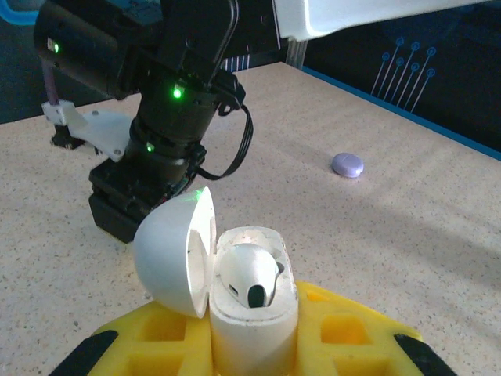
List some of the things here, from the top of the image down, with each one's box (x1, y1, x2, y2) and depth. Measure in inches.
1. purple oval object: [331, 153, 364, 179]; 18.9 in
2. white earbud: [219, 244, 280, 308]; 2.6 in

